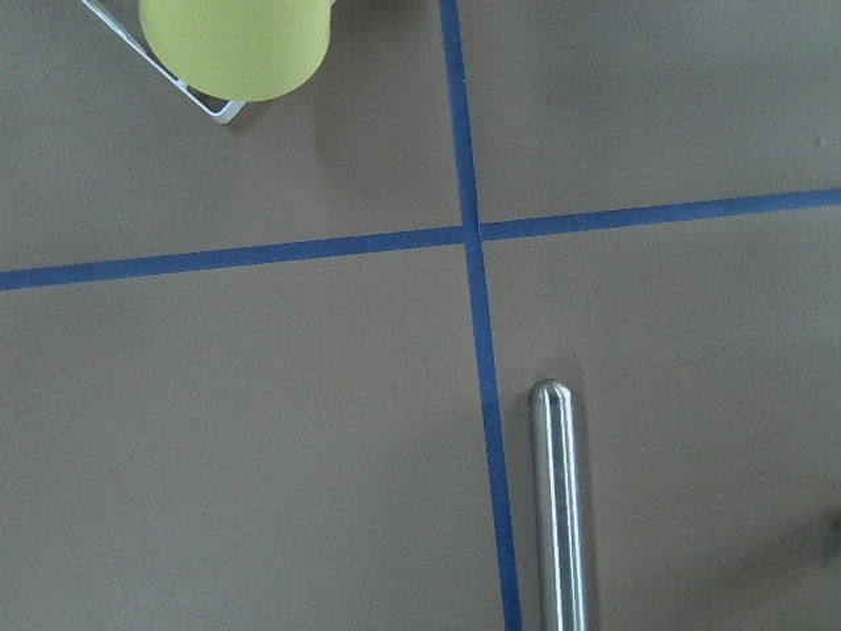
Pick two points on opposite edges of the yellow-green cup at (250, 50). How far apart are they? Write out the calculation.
Physical size ≈ 6.6 cm
Edges: (153, 50), (326, 50)
Apparent size = 326 - 153 = 173 px
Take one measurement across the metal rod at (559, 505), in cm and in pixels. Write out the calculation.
Physical size ≈ 2.3 cm
Edges: (536, 507), (579, 504)
Apparent size = √((579 - 536)² + (507 - 504)²) = 43 px
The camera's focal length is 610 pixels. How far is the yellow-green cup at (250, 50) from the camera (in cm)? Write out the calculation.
Distance from the camera = focal length · physical size / apparent size = 610 · 6.6 / 173 = 23.3 cm
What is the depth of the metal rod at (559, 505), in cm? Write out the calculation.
Distance from the camera = focal length · physical size / apparent size = 610 · 2.3 / 43 = 32.6 cm
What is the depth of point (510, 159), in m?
0.336
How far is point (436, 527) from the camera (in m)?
0.336
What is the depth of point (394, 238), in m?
0.332
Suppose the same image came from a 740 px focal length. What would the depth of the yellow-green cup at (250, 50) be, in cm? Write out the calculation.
Distance from the camera = focal length · physical size / apparent size = 740 · 6.6 / 173 = 28.2 cm
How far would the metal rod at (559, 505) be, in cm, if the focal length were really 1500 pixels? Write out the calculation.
Distance from the camera = focal length · physical size / apparent size = 1500 · 2.3 / 43 = 80.2 cm
